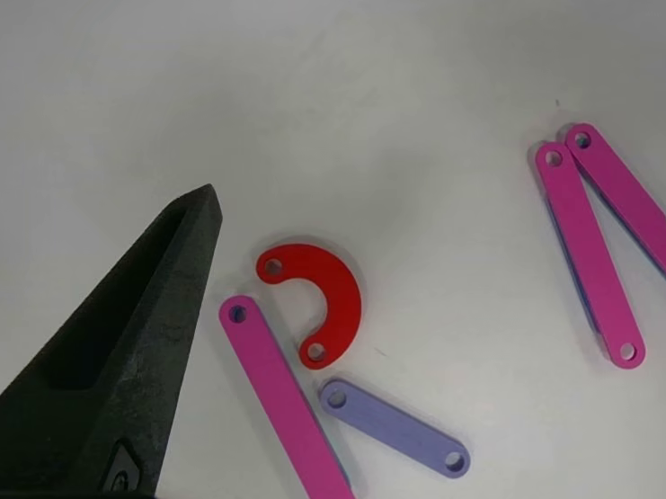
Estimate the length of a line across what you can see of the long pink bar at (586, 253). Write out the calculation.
True size ≈ 13.0 cm
Edge pixels: (545, 145), (631, 368)
Size in the image = √((631 - 545)² + (368 - 145)²) = 239 px
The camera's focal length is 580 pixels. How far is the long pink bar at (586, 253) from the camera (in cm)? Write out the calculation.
Distance from the camera = focal length × true size / size in the image = 580 × 13.0 / 239 = 31.5 cm
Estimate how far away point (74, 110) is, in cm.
31.4
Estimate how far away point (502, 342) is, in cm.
31.9
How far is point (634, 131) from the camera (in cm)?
33.4
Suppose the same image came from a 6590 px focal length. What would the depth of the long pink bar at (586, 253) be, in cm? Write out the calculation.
Distance from the camera = focal length × true size / size in the image = 6590 × 13.0 / 239 = 358.5 cm
